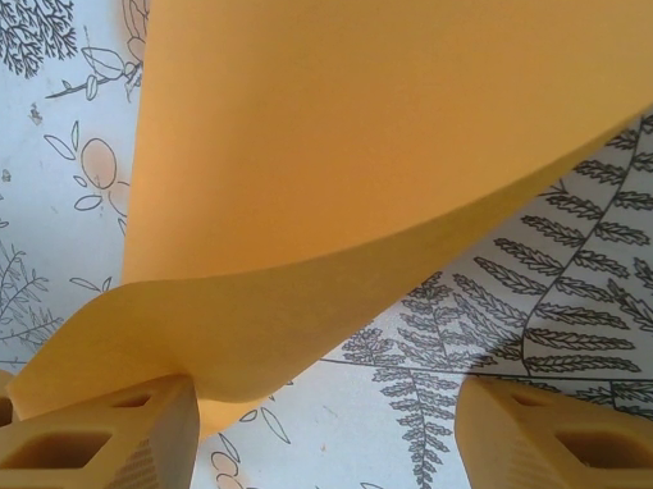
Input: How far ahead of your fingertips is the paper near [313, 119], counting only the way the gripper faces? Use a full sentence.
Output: The along-axis distance from the fingertips to the paper near [313, 119] works out to 1.1 centimetres.
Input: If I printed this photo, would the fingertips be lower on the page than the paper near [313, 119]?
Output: Yep.
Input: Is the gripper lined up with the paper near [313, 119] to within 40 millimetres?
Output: Nope
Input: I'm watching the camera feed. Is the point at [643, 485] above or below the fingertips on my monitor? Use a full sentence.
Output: In the picture, the point at [643, 485] is below the fingertips.
